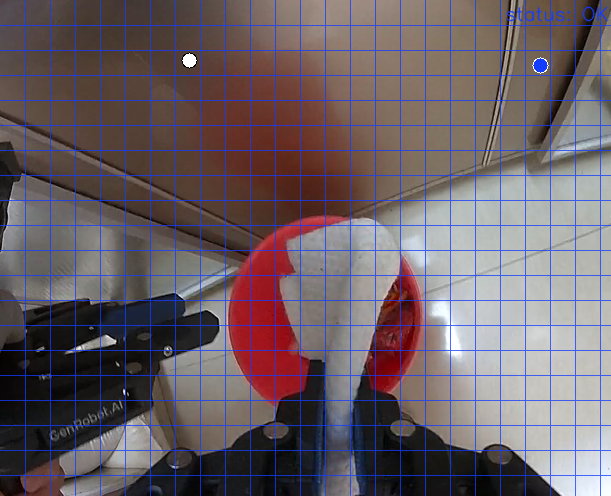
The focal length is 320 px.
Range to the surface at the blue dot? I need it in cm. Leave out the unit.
21.9
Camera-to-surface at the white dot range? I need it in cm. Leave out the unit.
18.0
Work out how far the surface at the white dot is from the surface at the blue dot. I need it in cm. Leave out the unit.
33.1
